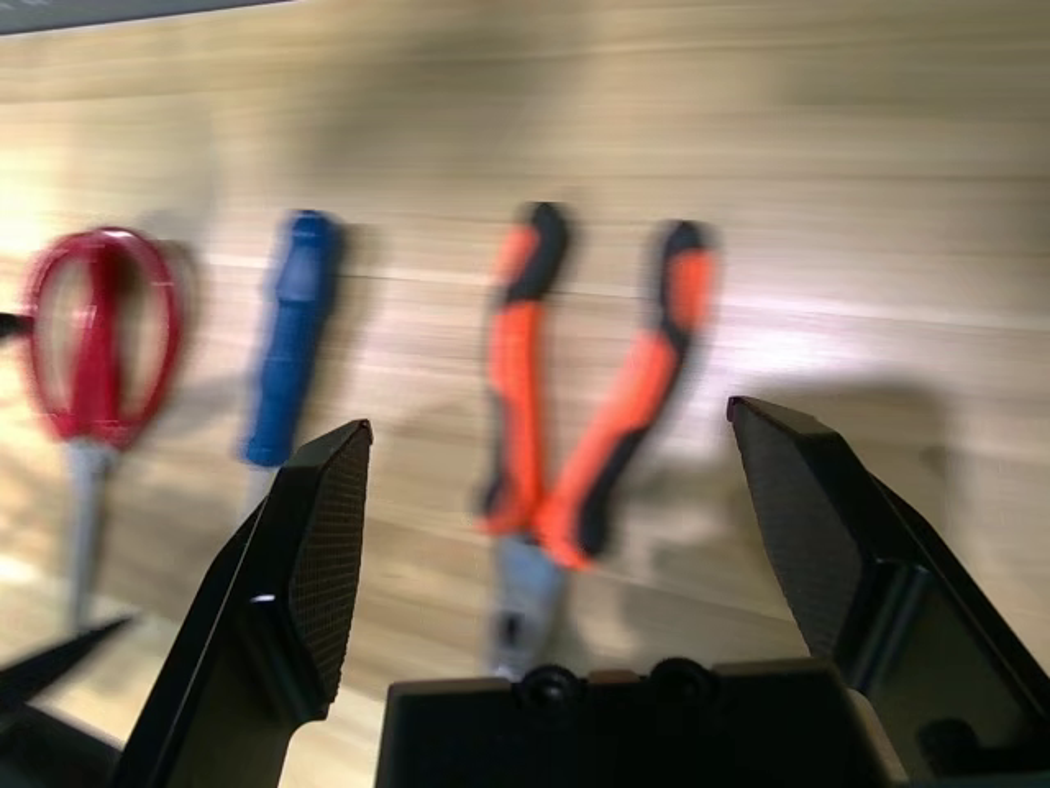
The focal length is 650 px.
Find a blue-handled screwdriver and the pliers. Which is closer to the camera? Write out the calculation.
Blue-handled screwdriver: at (312, 242), depth ~ 21.1 cm
Pliers: at (548, 529), depth ~ 17.9 cm
Compare the depths: 17.9 < 21.1
Closer: pliers
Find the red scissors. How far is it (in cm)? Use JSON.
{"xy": [95, 426], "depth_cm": 24.9}
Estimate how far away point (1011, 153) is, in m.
0.15
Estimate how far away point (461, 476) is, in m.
0.20
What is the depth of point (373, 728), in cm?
20.8
